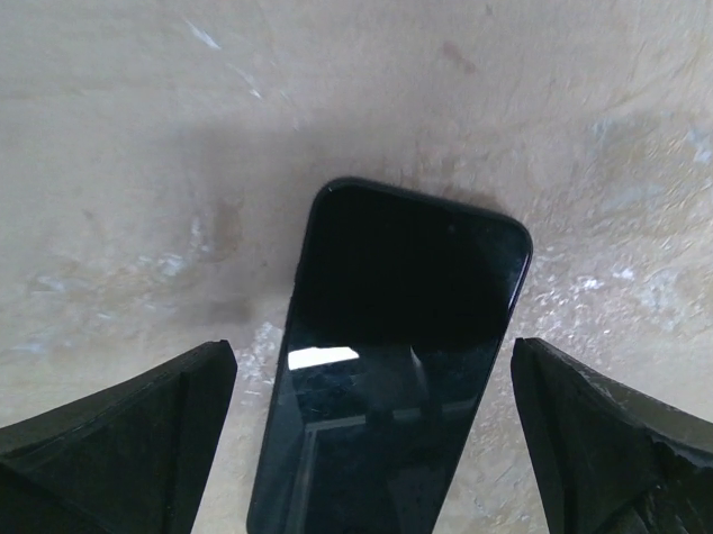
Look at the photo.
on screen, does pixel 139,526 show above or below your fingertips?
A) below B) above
A
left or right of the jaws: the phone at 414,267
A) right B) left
A
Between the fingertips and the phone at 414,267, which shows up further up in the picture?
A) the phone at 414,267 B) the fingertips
A
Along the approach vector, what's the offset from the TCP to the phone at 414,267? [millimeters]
22 mm
